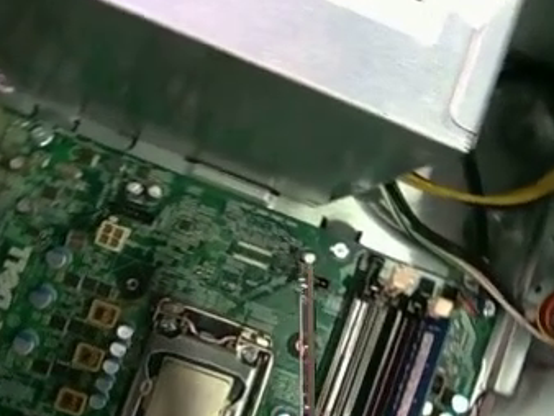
Question: Depth ordering question: the surface at column 405, row 63 in front of the CPU socket @ column 186, row 408 relative to the camera?
a. Yes b. No
Answer: a. Yes

Question: Please tell me the depth of the green motherboard @ column 28, row 326 as seen from the camera.
a. 25.8 cm b. 51.6 cm
Answer: a. 25.8 cm

Question: How far from the camera would you say the surface at column 53, row 397 is?
a. 25.6 cm b. 54.0 cm c. 113.8 cm
Answer: a. 25.6 cm

Question: Checking: how far is the surface at column 413, row 349 from my camera right now?
a. 3.9 cm b. 26.5 cm c. 13.9 cm d. 7.3 cm
Answer: b. 26.5 cm

Question: For this image, determine the depth of the surface at column 340, row 372.
a. 27.1 cm b. 14.9 cm
Answer: a. 27.1 cm

